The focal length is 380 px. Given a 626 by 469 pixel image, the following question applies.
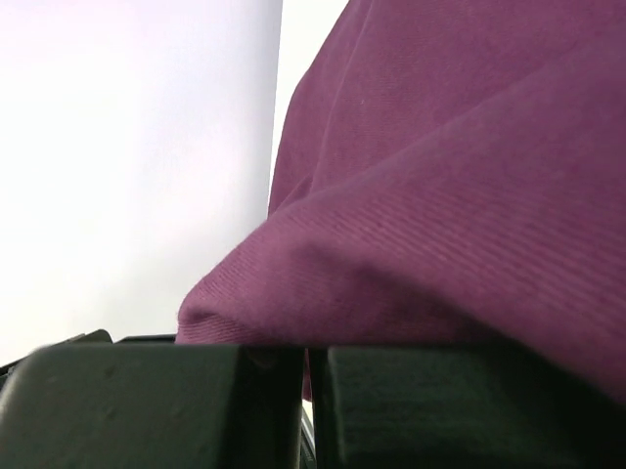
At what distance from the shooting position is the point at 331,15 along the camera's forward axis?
347mm

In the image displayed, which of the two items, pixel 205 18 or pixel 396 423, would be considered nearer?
pixel 396 423

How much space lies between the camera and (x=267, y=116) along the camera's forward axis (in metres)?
0.589

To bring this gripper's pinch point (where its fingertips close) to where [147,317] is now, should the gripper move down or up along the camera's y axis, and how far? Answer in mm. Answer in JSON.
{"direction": "down", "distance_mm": 117}

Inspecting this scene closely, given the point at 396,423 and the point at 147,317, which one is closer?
the point at 396,423

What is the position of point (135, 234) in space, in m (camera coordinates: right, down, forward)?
(-0.264, 0.002, 0.575)

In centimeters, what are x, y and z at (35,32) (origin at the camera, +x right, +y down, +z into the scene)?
(-34.7, -25.4, 47.5)

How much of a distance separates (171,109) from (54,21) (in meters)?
0.170

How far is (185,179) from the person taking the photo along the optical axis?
57.7cm

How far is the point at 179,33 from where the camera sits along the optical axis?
0.525m

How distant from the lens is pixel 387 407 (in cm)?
3.1

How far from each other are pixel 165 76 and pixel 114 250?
26.8 cm

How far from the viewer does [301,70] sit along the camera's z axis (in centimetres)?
43.0

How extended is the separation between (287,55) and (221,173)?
0.203 m

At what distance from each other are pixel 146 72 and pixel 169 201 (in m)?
0.185

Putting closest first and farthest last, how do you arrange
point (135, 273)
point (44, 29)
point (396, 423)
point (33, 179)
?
point (396, 423), point (44, 29), point (33, 179), point (135, 273)

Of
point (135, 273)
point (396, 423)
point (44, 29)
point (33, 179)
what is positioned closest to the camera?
point (396, 423)

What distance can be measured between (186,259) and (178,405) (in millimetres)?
608

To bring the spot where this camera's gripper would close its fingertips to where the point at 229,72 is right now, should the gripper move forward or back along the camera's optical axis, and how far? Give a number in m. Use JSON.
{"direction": "forward", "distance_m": 0.408}

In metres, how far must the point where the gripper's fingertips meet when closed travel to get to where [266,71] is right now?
0.502

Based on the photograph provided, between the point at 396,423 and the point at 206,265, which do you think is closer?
the point at 396,423

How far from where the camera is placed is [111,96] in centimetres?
51.8

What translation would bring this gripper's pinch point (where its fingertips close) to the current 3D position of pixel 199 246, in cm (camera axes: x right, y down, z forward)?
(-17.5, 0.2, 46.1)

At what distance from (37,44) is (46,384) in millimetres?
607

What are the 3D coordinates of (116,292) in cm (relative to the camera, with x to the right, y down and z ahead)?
(-30.0, 9.4, 58.8)

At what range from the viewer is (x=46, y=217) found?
531mm

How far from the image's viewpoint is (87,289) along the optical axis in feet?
1.880
